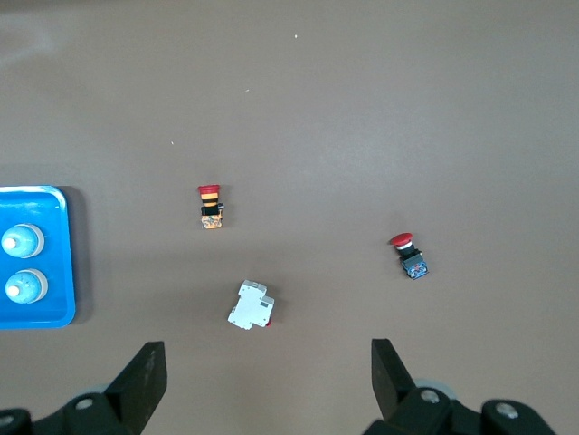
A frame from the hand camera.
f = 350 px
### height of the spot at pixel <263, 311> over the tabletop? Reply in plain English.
Its height is 3.4 centimetres.

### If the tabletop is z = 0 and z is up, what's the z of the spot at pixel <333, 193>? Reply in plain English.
Its height is 0.0 centimetres.

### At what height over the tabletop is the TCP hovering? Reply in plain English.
I'd estimate 48.3 centimetres.

